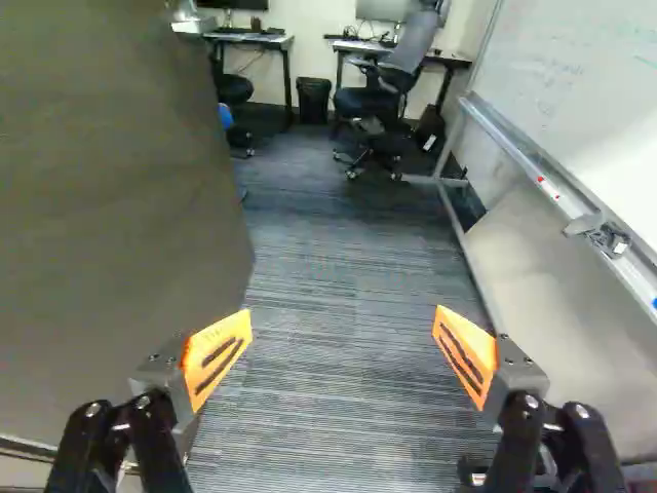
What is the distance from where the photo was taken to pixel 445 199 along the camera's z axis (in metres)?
1.77

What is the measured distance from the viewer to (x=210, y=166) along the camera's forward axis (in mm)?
795

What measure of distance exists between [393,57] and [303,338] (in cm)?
200.9

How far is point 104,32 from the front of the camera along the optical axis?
385 millimetres

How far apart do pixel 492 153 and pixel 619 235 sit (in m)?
1.31

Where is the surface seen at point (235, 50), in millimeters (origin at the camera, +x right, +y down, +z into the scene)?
(-1063, -2141, 2515)

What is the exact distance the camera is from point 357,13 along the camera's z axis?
2.11 meters

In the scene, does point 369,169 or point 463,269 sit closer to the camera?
point 463,269

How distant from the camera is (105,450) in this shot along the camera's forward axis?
0.10 metres

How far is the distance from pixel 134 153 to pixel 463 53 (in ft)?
9.91

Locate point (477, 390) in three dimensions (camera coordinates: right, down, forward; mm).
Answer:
(73, 70, 126)

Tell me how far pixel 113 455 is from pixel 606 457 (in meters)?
0.19

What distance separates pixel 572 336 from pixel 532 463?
106.2 centimetres

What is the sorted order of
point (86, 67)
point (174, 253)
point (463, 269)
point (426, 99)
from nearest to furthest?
point (86, 67), point (174, 253), point (463, 269), point (426, 99)

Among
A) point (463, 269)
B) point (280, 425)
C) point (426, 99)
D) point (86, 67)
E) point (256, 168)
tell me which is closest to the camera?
point (86, 67)

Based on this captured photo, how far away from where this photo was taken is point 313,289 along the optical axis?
1.26 m

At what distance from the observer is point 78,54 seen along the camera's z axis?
0.35 metres

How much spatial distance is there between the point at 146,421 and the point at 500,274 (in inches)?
56.15

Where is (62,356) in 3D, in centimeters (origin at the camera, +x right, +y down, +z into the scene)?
(-42.2, 15.4, 36.0)

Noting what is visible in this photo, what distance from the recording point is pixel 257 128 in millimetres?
2544

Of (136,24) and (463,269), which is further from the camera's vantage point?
(463,269)

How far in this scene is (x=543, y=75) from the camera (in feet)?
3.00

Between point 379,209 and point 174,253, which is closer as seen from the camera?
point 174,253
